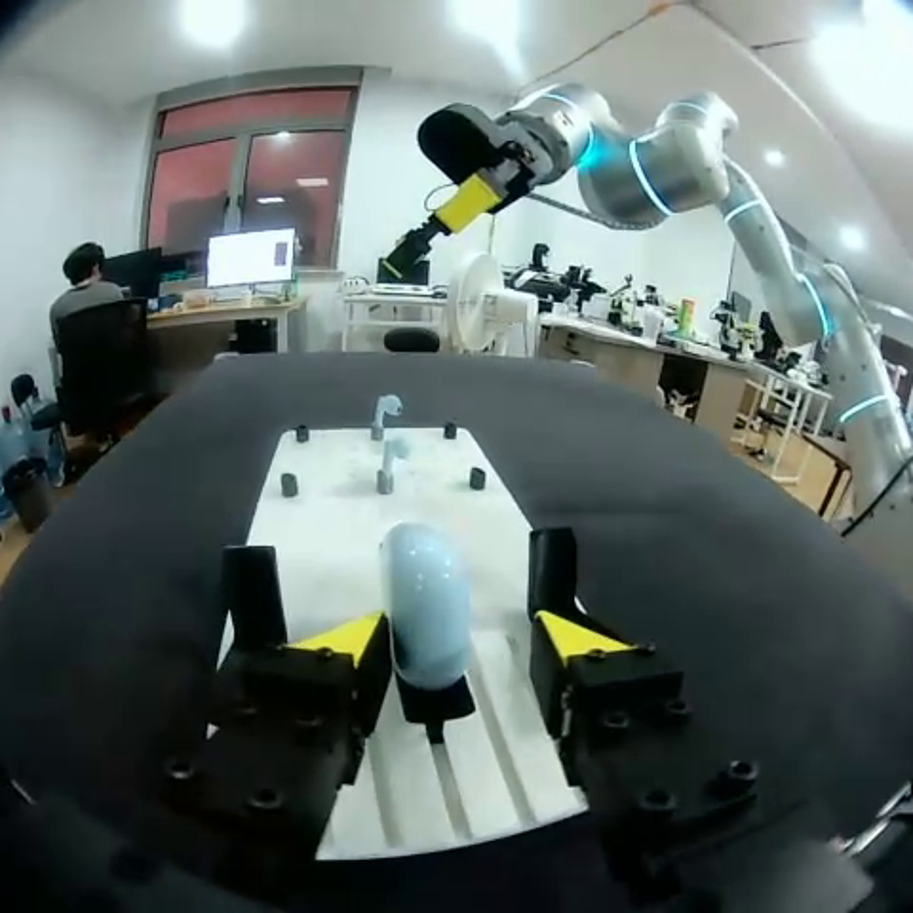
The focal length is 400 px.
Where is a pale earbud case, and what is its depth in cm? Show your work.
Location: (427, 598)
Opposite edges: (386, 610), (470, 602)
Apparent size = √((470 - 386)² + (610 - 602)²) = 84 px
Physical size ≈ 2.3 cm
Distance from the camera = focal length · physical size / apparent size = 400 · 2.3 / 84 = 11.0 cm
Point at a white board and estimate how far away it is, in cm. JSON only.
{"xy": [330, 499], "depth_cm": 23.3}
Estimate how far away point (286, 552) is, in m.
0.18
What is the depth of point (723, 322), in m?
1.76
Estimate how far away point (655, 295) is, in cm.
218.1
